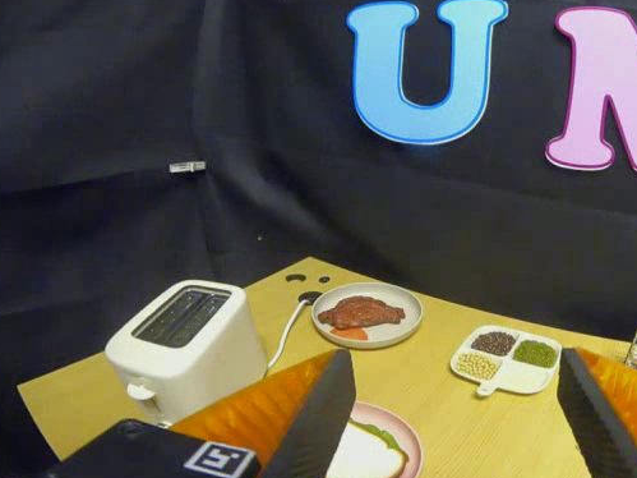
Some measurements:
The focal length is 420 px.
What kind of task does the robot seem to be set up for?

Preparing food

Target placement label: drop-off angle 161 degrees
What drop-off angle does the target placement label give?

161 degrees

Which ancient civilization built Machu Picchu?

Machu Picchu was built by the Inca.

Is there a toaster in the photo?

Yes, there is.

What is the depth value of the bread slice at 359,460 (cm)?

41 cm

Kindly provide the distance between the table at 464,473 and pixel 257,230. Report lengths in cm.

90 cm

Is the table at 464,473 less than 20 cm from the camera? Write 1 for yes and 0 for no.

0

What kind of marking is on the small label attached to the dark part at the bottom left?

A black and white square marker

